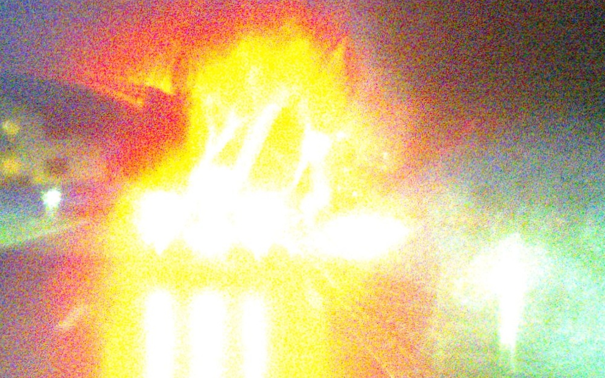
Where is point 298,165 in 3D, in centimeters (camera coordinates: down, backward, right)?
(-74, -6507, -14)

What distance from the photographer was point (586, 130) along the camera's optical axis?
31.9 meters

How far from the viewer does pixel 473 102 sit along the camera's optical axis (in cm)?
5394

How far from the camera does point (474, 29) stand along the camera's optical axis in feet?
175

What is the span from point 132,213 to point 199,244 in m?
1.04

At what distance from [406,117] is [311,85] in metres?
3.10

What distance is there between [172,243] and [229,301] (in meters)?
1.14

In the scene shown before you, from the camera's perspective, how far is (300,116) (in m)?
65.1

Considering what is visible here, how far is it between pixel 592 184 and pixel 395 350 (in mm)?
7611

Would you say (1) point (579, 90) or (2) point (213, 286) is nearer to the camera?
(2) point (213, 286)

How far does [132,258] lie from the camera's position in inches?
1156

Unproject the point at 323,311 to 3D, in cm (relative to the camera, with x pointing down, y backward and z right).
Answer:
(376, -6509, 66)

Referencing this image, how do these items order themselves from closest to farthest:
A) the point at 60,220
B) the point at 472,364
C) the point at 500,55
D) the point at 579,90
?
the point at 472,364, the point at 579,90, the point at 500,55, the point at 60,220

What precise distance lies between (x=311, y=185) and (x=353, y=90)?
3194 millimetres

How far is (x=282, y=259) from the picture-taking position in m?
29.5

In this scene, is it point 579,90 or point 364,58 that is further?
point 364,58

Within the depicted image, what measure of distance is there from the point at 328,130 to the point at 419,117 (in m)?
2.86

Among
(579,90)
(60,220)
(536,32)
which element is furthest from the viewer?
(60,220)

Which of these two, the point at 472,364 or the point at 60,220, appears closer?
the point at 472,364

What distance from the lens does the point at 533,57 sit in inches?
1419

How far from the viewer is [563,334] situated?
18933mm

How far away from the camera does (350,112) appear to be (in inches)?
2561

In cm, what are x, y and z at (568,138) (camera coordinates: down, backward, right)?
(-77, -3257, 411)
